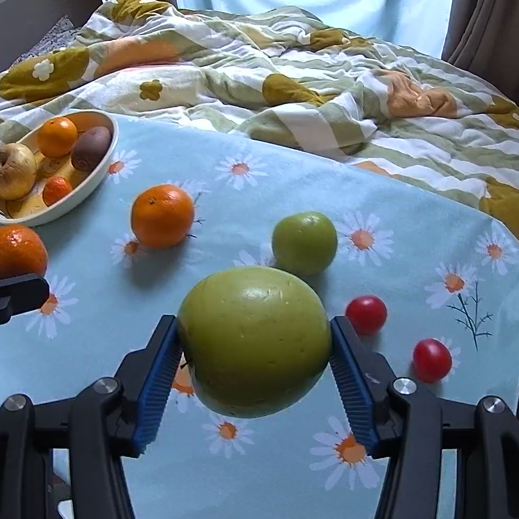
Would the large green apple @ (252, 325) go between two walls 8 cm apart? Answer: yep
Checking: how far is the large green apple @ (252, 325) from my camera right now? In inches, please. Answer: Approximately 3.7 in.
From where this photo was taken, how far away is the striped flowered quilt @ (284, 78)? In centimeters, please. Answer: It's about 70.0 cm away.
